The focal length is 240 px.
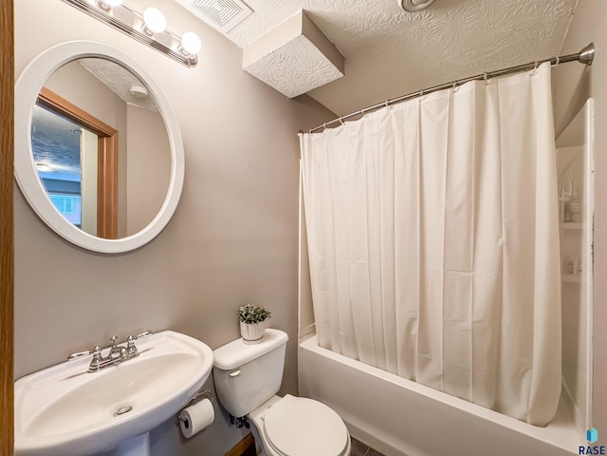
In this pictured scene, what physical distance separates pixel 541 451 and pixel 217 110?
2.14m

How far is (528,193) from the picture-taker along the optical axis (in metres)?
1.08

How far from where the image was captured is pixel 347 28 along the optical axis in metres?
1.26

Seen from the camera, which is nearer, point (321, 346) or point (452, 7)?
point (452, 7)

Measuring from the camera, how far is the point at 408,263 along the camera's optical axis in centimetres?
137

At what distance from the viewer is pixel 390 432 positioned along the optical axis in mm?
1392

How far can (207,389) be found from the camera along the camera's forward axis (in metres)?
1.24

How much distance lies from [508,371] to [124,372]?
1623 millimetres

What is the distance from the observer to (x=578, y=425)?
1.03 meters

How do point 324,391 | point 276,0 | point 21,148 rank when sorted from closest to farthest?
point 21,148 < point 276,0 < point 324,391

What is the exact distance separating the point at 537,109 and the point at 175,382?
1842 mm

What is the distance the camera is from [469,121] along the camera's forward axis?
116cm

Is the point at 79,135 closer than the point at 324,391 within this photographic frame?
Yes

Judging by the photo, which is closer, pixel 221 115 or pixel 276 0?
pixel 276 0

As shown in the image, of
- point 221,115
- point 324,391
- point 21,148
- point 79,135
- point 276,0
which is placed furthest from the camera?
point 324,391

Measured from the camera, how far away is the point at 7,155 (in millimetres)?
350

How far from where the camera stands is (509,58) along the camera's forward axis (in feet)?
4.84

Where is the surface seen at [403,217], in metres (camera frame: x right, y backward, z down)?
(0.56, -1.37, -0.06)

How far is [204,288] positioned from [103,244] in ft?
1.57

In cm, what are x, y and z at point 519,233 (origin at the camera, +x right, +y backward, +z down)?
(96, -108, 2)

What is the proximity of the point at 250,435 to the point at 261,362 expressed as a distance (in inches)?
23.0

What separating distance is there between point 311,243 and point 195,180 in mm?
894

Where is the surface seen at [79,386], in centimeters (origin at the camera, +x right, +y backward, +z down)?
(-72, -78, 51)
